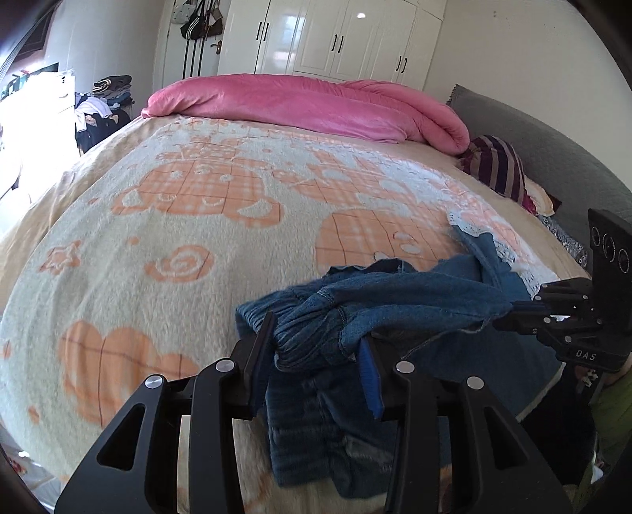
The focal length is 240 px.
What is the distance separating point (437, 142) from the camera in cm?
114.6

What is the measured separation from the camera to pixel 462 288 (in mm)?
140

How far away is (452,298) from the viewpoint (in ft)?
0.442

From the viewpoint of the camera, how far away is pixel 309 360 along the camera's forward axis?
112mm

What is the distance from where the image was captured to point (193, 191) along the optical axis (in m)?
0.313

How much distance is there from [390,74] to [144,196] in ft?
9.707

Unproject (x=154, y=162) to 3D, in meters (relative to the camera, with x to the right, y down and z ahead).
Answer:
(-0.307, -0.190, 0.364)

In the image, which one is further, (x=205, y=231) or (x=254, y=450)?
(x=205, y=231)

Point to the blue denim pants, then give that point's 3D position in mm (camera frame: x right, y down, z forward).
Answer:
(399,300), at (47, 21, 126)

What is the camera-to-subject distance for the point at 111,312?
0.503 ft

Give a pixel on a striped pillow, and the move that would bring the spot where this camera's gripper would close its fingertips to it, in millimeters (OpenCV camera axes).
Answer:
(497,166), offset (921, -508, 757)

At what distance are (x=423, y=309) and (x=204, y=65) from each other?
3413 millimetres

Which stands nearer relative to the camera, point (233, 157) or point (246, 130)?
point (233, 157)

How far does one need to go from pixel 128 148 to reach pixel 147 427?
2.072 ft

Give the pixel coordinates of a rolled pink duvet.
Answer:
(316, 106)

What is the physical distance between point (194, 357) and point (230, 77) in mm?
929

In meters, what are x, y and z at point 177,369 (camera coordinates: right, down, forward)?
(-0.100, 0.078, 0.144)

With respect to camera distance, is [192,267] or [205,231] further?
[205,231]

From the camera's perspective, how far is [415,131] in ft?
3.564

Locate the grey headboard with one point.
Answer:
(553,142)

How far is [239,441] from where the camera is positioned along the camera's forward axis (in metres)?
0.118
